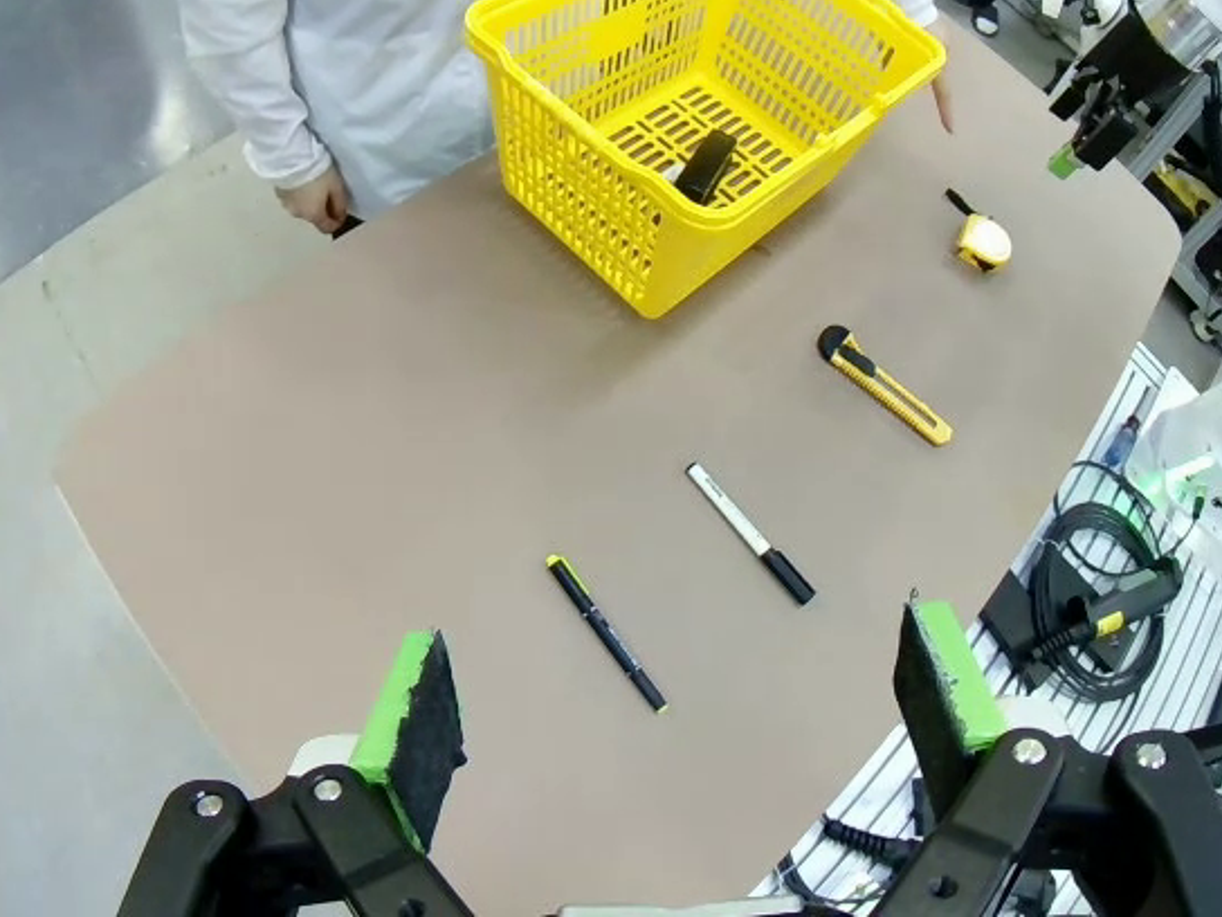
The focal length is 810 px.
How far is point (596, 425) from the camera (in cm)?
62.6
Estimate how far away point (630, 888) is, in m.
0.474
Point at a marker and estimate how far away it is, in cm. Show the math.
Position in the image: (769, 556)
Opposite edges: (692, 464), (808, 599)
Apparent size = √((808 - 692)² + (599 - 464)²) = 178 px
True size ≈ 13.5 cm
Distance = focal length × true size / apparent size = 810 × 13.5 / 178 = 61.4 cm
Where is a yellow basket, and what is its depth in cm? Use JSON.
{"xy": [719, 28], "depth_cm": 76.9}
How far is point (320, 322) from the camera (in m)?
0.622
